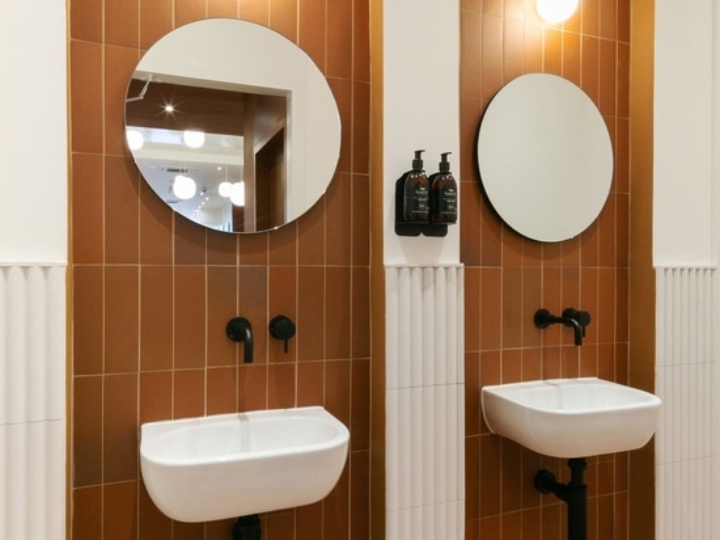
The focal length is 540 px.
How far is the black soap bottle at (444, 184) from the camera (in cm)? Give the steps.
Endpoints: (443, 152), (445, 224)
True span ~ 23.7 cm
Apparent span = sqrt((445 - 443)**2 + (224 - 152)**2) = 72 px
Distance = focal length * true span / apparent span = 540 * 23.7 / 72 = 177.8 cm
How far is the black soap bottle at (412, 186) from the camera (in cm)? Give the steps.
Endpoints: (415, 150), (416, 223)
True span ~ 23.5 cm
Apparent span = sqrt((416 - 415)**2 + (223 - 150)**2) = 73 px
Distance = focal length * true span / apparent span = 540 * 23.5 / 73 = 173.8 cm
